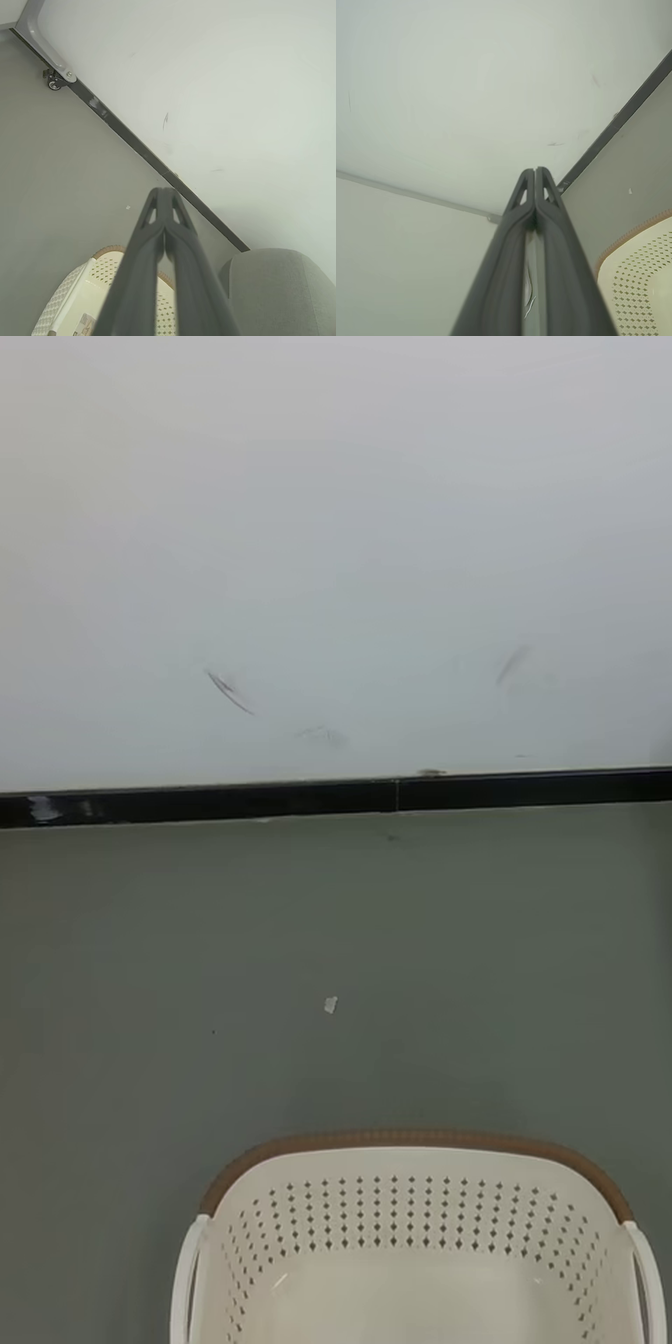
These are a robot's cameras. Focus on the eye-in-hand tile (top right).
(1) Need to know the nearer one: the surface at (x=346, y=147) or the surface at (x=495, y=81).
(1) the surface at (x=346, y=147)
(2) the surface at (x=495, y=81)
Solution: 2
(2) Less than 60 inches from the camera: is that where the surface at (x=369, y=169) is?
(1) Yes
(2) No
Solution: 1
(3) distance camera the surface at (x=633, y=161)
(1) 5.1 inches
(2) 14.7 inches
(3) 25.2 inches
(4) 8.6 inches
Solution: 3
